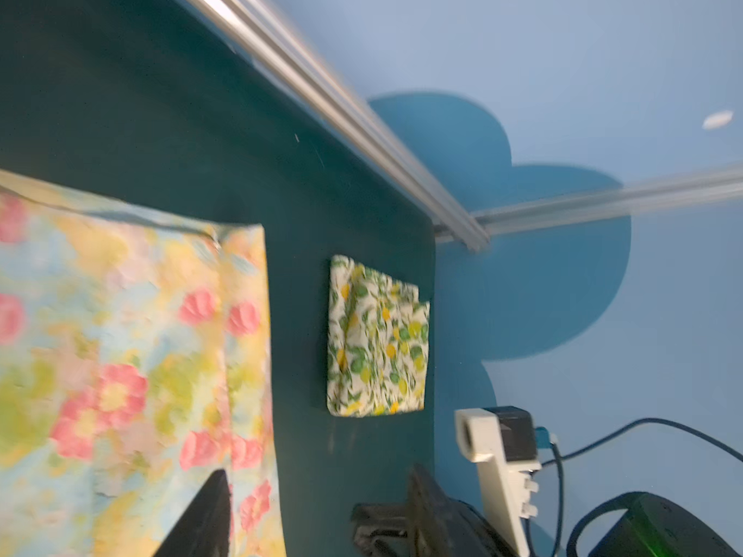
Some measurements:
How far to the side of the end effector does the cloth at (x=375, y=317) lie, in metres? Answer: right: 0.076 m
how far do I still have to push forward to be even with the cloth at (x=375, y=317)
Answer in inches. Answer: 12.9 in
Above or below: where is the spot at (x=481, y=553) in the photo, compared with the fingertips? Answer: below
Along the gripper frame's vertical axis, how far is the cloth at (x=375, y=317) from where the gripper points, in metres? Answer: down: 0.180 m
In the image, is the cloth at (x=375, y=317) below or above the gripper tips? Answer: above
